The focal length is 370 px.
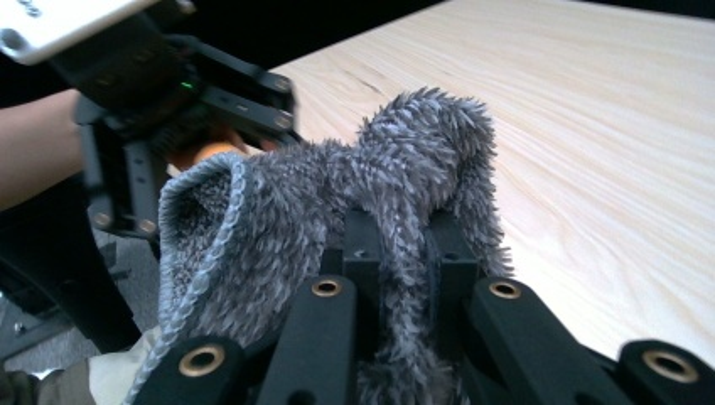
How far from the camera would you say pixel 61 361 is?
111.3 cm

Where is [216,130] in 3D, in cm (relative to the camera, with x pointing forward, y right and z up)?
(19.7, -7.5, 3.9)

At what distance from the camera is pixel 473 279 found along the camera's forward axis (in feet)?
0.242

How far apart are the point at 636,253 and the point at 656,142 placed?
0.385ft

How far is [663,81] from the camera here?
0.331 metres

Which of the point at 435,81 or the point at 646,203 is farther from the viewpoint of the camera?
the point at 435,81

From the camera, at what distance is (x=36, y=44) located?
0.137m

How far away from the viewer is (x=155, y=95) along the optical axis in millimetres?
184

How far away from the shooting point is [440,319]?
3.02 inches

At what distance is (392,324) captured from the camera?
80mm

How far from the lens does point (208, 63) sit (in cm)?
19.5

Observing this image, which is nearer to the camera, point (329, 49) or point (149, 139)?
point (149, 139)

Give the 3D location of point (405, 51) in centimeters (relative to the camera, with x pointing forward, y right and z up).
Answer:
(50.1, 6.8, 20.9)

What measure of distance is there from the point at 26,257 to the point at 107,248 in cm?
128.0

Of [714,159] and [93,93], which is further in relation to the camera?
[714,159]

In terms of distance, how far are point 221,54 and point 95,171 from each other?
86 mm

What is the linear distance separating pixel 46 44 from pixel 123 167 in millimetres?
59

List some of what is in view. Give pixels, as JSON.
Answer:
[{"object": "grey cloth", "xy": [354, 203]}]
